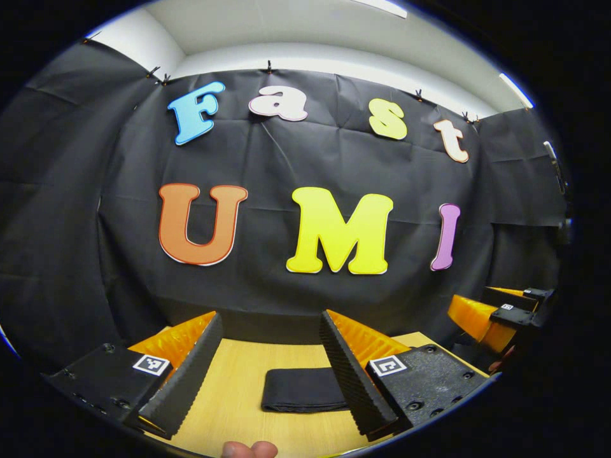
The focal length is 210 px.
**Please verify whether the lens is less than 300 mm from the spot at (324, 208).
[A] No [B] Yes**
A

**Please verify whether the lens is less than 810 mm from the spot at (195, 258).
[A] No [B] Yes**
B

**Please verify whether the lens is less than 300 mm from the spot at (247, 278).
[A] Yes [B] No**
B

